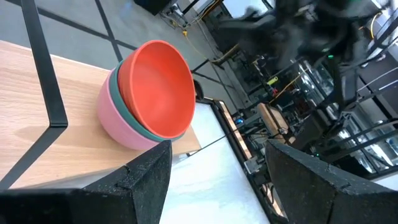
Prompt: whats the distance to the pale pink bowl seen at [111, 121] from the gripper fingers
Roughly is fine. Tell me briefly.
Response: It measures 0.16 metres.

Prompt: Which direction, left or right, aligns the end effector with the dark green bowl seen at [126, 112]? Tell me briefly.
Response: Looks like left.

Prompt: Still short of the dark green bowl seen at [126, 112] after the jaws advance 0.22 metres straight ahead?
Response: No.

